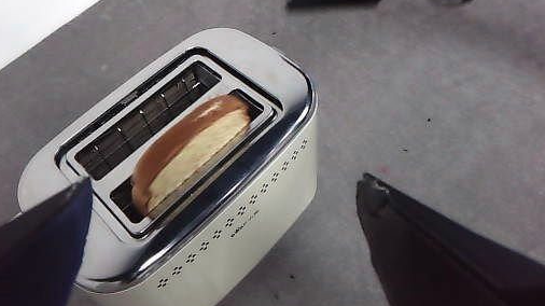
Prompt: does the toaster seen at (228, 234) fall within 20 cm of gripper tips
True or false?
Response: false

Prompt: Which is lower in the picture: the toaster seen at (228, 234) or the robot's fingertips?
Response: the toaster seen at (228, 234)

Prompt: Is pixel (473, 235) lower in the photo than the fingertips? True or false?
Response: true

